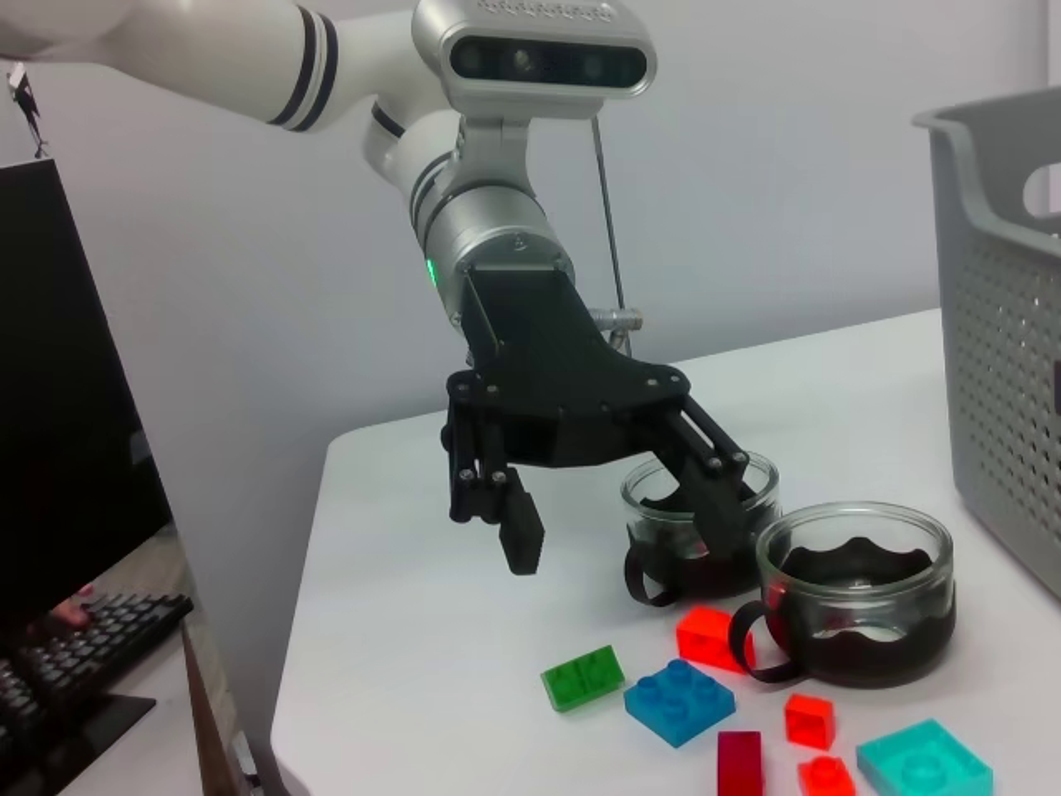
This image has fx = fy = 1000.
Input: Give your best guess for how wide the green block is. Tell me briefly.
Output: I'd put it at 18mm.
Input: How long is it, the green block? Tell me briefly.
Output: Estimated 33mm.
